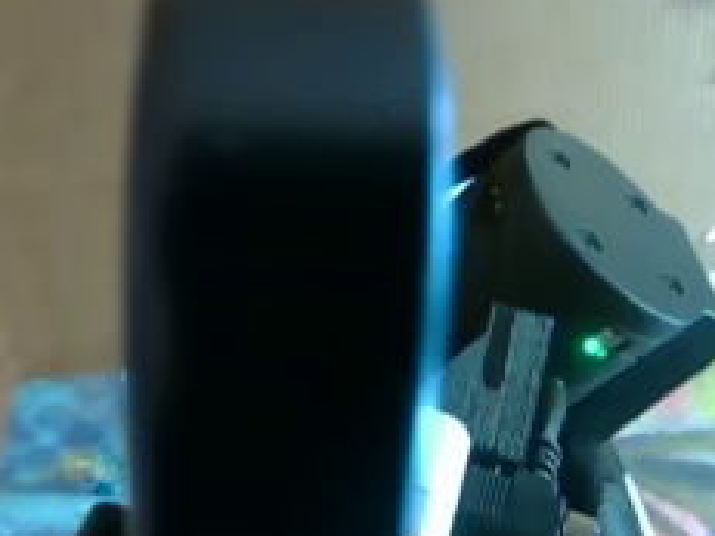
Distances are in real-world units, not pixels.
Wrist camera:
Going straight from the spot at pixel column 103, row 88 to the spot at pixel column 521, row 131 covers 71 centimeters.
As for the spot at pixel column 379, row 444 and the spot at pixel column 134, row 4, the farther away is the spot at pixel column 134, row 4.
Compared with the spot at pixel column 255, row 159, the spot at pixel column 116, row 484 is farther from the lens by 105 centimeters.
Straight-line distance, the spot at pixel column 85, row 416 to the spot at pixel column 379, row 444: 106 centimeters.
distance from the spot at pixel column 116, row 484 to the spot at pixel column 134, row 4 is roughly 53 centimeters
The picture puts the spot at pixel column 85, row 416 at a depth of 105 centimeters.
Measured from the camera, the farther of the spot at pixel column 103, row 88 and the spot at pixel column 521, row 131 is the spot at pixel column 103, row 88.
